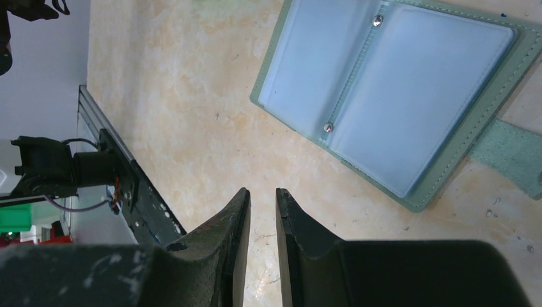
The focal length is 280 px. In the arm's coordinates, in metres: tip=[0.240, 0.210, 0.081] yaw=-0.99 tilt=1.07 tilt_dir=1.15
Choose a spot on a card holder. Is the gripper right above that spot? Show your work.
Card holder: pixel (385, 73)
Where the gripper would land: (332, 181)
Gap right in the picture ≈ 0.037 m
Gap up in the picture ≈ 0.070 m
Picture right, in the arm's axes = (cos(yaw), sin(yaw)) = (cos(-0.99), sin(-0.99)) = (0.549, -0.836)
Picture up, in the arm's axes = (-sin(yaw), cos(yaw)) = (0.836, 0.549)
Move = gap right × picture right + gap up × picture up = 0.037 × (0.549, -0.836) + 0.070 × (0.836, 0.549) = (0.079, 0.007) m
New position = tip + move = (0.240, 0.210) + (0.079, 0.007) = (0.319, 0.217) m
Length of the move = √(0.079² + 0.007²) = 0.079 m
Lined up (within 0.02 m)? 0.079 ≥ 0.02, so no
